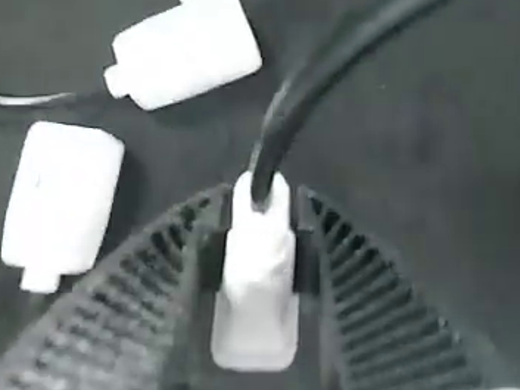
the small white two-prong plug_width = 1.3 centimeters
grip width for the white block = 3.4 centimeters
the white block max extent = 5.8 centimeters
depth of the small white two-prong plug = 11.7 centimeters
